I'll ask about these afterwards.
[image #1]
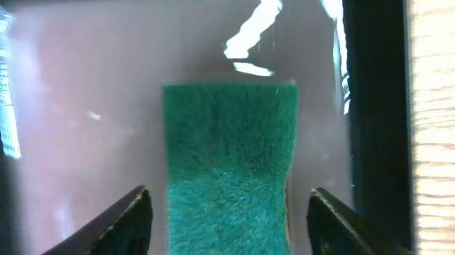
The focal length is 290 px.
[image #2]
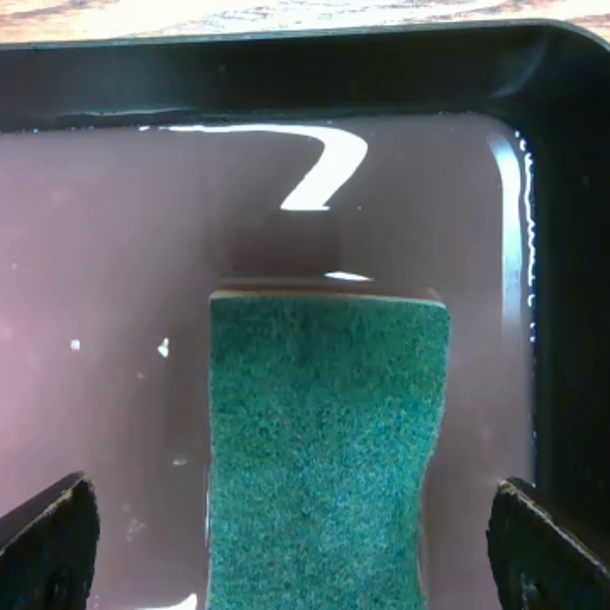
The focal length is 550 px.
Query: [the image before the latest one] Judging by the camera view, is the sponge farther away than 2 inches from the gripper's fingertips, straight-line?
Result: No.
